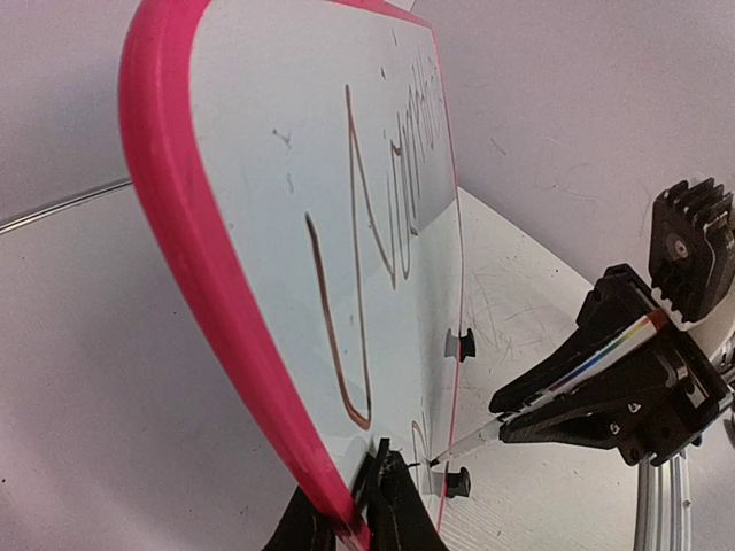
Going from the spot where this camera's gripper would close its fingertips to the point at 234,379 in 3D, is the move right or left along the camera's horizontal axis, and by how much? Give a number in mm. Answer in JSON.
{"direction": "left", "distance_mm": 18}

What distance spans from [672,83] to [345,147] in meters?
0.770

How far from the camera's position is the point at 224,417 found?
0.267 m

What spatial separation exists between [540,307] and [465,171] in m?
0.372

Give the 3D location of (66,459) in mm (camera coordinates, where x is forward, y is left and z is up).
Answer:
(189, 195, -128)

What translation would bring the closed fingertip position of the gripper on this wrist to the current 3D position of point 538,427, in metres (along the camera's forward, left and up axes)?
(0.059, -0.080, -0.020)

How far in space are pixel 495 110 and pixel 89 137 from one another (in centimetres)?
70.9

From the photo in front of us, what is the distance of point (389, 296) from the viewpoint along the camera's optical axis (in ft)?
0.398

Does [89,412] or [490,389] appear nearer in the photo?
[89,412]

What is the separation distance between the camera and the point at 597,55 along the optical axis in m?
0.562

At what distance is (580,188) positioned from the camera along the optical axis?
67.4cm

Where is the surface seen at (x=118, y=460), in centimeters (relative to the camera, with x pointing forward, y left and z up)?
(20.8, 16.1, -13.0)

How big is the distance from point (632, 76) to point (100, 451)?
897mm

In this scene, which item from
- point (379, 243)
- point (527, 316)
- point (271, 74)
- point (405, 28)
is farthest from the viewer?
point (527, 316)

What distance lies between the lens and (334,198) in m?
0.081

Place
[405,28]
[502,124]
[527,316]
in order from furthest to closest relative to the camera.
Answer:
[502,124] > [527,316] > [405,28]

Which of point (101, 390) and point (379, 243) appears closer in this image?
point (379, 243)

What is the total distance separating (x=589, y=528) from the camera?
0.280m

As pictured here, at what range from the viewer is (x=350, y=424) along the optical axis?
0.082 metres

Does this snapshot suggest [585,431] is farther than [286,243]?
Yes

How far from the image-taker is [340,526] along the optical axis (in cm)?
6.6

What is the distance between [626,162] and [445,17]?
0.470 m

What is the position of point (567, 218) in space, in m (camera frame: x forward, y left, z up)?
(0.708, -0.423, 0.100)

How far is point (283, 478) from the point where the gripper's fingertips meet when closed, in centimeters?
19.1

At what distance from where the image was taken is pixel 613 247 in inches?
26.49

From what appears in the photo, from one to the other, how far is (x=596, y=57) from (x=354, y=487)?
0.797 m

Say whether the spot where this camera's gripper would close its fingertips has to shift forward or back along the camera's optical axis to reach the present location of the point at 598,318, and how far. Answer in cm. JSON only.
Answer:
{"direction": "forward", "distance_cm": 7.0}
